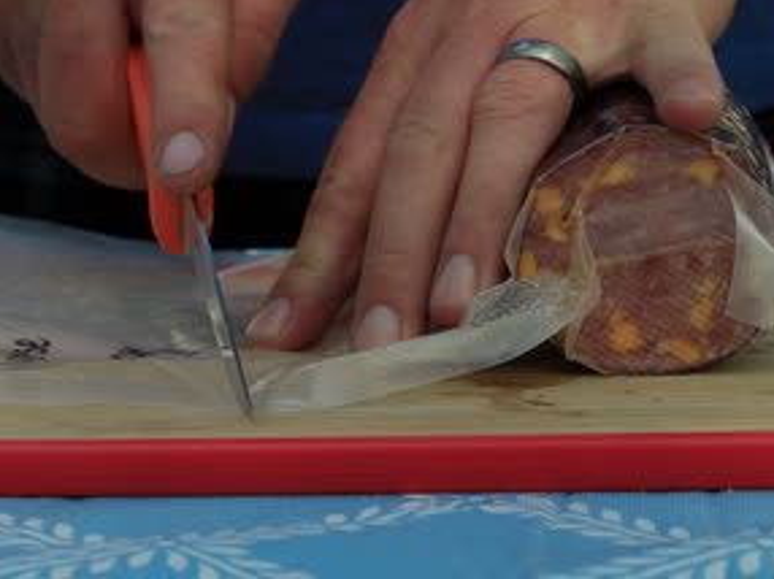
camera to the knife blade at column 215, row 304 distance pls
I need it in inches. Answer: 29.2 inches.
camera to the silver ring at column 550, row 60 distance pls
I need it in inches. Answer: 29.8 inches.
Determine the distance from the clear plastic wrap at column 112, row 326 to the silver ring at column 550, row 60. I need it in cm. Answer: 15.1 centimeters.
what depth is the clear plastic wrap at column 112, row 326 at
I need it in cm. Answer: 80.8 centimeters.
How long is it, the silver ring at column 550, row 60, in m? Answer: 0.022 meters.
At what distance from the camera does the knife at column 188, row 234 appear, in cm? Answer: 77.0 centimeters.
